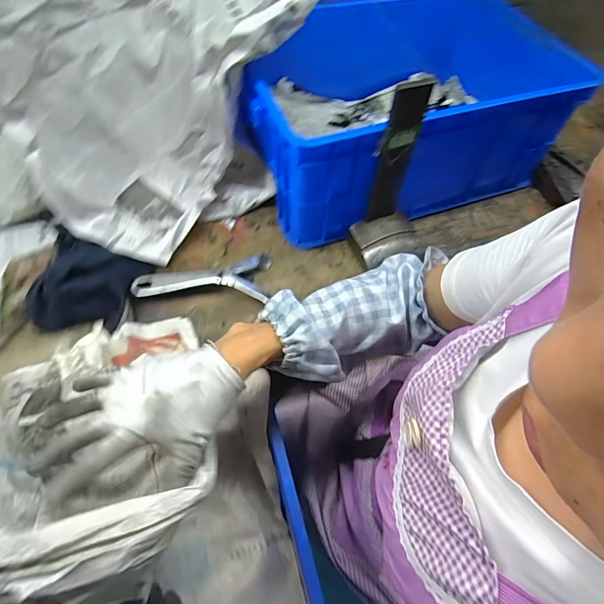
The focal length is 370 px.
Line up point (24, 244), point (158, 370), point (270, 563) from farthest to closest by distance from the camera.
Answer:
point (24, 244) > point (270, 563) > point (158, 370)

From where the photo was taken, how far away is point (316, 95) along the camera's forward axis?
744mm

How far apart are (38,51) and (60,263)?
0.805ft

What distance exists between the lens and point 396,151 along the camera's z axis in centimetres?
47.3

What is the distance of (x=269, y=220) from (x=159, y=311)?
0.763 ft

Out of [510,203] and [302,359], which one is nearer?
[302,359]

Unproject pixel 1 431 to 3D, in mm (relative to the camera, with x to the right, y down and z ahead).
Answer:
(-278, 119, 365)

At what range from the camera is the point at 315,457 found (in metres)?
0.599

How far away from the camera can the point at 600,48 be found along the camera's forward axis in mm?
1010

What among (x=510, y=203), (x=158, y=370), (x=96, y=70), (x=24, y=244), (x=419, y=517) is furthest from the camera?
(x=510, y=203)

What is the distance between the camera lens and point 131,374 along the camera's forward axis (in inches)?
13.51

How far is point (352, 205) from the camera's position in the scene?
56.6cm

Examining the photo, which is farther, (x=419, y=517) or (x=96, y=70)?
(x=96, y=70)

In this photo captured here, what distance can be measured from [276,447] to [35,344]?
36.0 centimetres

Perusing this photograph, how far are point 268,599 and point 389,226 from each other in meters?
0.500

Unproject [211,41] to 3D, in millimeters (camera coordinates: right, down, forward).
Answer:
(-119, -346, 490)

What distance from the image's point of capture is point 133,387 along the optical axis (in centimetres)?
32.8

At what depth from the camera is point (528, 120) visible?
1.777ft

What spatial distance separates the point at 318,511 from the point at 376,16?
33.34 inches

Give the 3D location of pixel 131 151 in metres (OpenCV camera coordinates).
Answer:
(-0.258, -0.230, 0.573)

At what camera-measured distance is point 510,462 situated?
224 mm

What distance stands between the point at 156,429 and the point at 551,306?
0.306m

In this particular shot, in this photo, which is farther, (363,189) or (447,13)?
(447,13)
